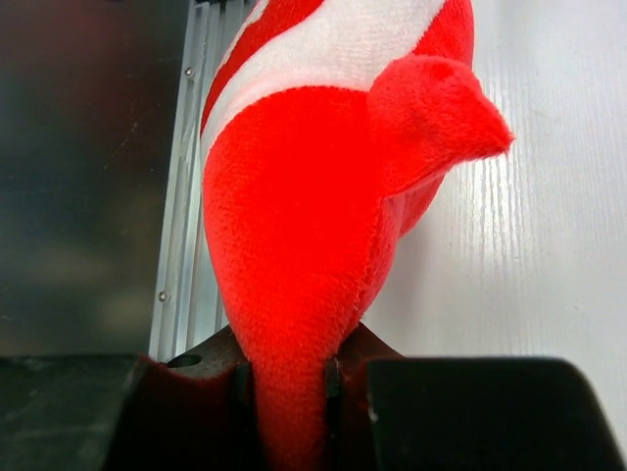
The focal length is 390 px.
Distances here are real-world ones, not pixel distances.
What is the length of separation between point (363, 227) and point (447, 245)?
0.230m

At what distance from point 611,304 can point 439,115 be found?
259 millimetres

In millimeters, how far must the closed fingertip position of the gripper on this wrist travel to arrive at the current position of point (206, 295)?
239

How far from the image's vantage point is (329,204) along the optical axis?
0.291 feet

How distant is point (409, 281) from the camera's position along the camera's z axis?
1.001 feet

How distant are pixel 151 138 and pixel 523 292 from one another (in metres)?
0.388

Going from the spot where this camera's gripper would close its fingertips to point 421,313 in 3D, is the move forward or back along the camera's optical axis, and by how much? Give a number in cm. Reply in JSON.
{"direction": "forward", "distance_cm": 14.9}

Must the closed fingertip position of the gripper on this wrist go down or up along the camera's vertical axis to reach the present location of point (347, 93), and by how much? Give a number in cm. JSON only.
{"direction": "up", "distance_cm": 5.6}

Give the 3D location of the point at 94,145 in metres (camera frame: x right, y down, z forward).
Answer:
(-0.257, -0.108, 0.447)

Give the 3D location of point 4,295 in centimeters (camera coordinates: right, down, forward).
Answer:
(-36.6, 6.7, 45.1)

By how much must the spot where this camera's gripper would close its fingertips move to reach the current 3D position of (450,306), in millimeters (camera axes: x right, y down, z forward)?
(107, 32, 143)

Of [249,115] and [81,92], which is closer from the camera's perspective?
[249,115]

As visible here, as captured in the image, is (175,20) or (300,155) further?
(175,20)

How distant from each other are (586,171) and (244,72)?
275 mm

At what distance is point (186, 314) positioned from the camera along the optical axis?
36.7cm

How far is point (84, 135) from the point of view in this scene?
45.5 centimetres

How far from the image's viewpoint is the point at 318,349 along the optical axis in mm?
79

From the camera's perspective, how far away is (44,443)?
1.18 inches

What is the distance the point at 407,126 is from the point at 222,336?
0.210 feet

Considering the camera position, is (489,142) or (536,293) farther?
(536,293)

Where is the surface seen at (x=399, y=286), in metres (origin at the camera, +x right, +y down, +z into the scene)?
(0.066, 0.038, 0.307)

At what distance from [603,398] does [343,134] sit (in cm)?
27.3

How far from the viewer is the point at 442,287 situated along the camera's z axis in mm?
296

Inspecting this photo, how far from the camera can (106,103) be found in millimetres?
454

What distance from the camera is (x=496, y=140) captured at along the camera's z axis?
0.249ft

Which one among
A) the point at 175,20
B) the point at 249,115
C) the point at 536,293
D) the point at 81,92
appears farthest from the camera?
the point at 81,92

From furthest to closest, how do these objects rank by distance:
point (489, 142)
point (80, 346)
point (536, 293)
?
point (80, 346) → point (536, 293) → point (489, 142)
